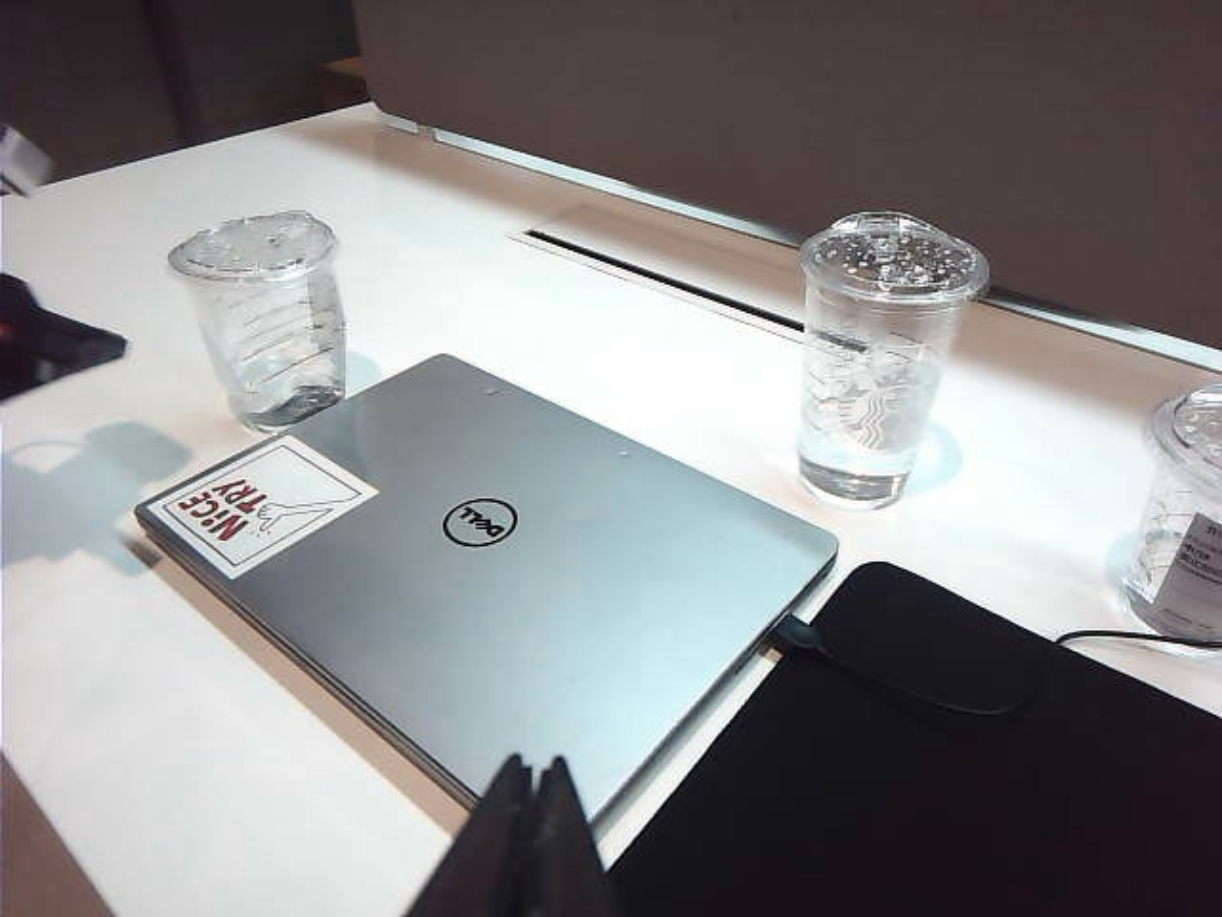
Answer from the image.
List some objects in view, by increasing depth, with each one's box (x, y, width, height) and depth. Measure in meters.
1. black desk mat: [611, 564, 611, 353]; 0.358 m
2. clear plastic cup: [1123, 384, 99, 256]; 0.410 m
3. black cable: [769, 613, 256, 103]; 0.420 m
4. clear plastic cup: [798, 212, 191, 296]; 0.427 m
5. silver laptop: [136, 355, 700, 463]; 0.448 m
6. clear plastic cup: [168, 212, 178, 220]; 0.526 m

